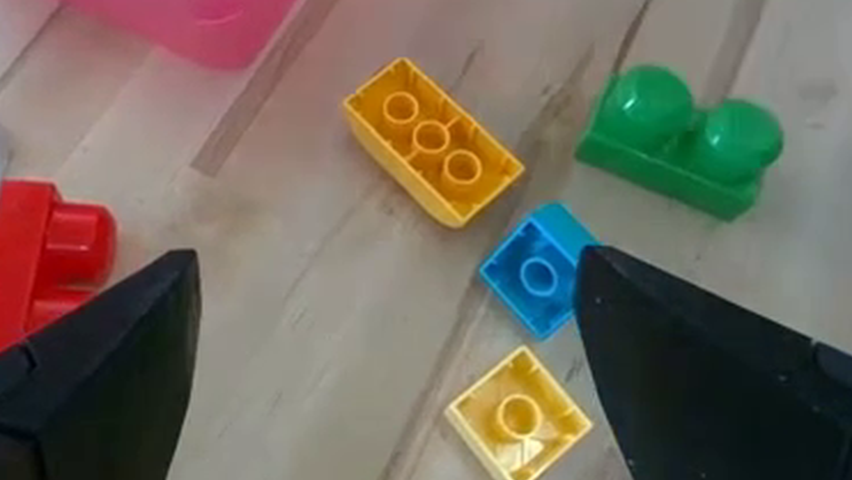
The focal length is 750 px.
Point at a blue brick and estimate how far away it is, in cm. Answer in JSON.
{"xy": [531, 267], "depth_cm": 25.0}
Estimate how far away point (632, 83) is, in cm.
26.3
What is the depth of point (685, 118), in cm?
26.0
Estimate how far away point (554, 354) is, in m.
0.258
